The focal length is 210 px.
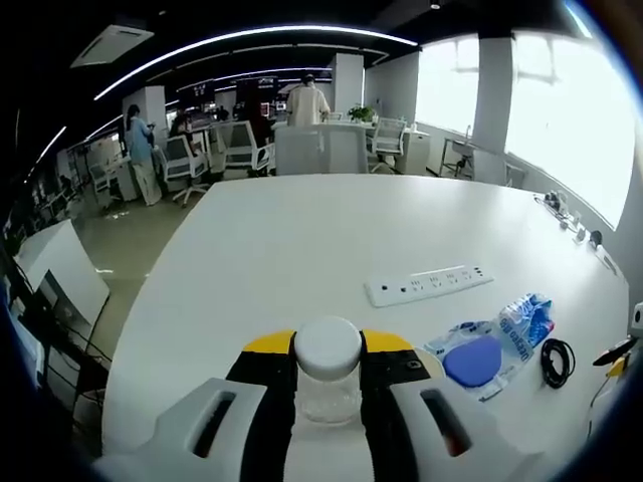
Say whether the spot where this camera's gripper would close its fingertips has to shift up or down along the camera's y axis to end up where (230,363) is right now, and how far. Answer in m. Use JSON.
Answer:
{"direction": "down", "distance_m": 0.113}

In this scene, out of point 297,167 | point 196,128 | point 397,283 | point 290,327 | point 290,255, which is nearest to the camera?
point 290,327

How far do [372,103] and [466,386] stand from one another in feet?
22.05

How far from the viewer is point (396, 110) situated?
419.8 cm

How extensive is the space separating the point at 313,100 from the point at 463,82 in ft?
7.83

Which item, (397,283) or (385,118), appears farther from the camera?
(385,118)

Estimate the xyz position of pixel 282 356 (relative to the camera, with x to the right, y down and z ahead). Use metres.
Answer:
(-0.019, 0.049, 0.077)

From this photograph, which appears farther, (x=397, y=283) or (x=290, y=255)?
(x=290, y=255)

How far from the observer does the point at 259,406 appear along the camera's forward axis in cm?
4.7

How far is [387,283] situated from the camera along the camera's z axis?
1.153ft

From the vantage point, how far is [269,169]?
2348 mm

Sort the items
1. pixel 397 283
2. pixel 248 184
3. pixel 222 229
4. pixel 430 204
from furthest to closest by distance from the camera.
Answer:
pixel 248 184 → pixel 430 204 → pixel 222 229 → pixel 397 283

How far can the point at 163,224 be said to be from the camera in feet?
6.38

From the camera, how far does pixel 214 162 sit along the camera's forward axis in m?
3.06

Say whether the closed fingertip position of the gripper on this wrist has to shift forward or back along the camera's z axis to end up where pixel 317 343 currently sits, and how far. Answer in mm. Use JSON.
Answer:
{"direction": "back", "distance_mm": 37}

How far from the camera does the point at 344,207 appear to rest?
0.58m

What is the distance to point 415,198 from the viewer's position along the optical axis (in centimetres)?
65.5

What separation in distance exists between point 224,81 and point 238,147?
411.0cm

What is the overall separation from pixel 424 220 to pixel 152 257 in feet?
7.09

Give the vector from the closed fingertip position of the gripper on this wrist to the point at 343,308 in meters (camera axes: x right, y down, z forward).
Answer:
(0.024, 0.055, 0.186)

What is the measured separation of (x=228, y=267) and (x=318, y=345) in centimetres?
34.1

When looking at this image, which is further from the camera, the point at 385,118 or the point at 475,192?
the point at 385,118

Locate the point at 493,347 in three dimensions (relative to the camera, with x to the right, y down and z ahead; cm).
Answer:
(25.3, 16.7, 21.8)

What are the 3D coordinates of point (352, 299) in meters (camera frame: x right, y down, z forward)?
(0.037, 0.095, 0.324)

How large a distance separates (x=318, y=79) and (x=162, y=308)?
620.2 cm

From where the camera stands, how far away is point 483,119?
6.395 feet

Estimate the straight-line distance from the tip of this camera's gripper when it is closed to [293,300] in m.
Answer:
0.21
